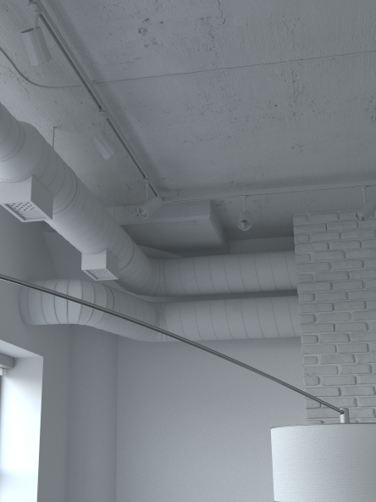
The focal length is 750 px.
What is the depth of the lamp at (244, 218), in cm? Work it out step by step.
Endpoints: (242, 196), (249, 229)
Physical size ≈ 23.3 cm
Apparent size = √((249 − 242)² + (229 − 196)²) = 34 px
Distance = focal length × physical size / apparent size = 750 × 23.3 / 34 = 514.0 cm
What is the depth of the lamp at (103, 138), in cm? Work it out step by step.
Endpoints: (99, 110), (112, 155)
Physical size ≈ 24.7 cm
Apparent size = √((112 − 99)² + (155 − 110)²) = 47 px
Distance = focal length × physical size / apparent size = 750 × 24.7 / 47 = 394.1 cm
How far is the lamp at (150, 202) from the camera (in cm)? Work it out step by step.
Endpoints: (148, 180), (141, 217)
Physical size ≈ 24.4 cm
Apparent size = √((148 − 141)² + (217 − 180)²) = 38 px
Distance = focal length × physical size / apparent size = 750 × 24.4 / 38 = 481.6 cm
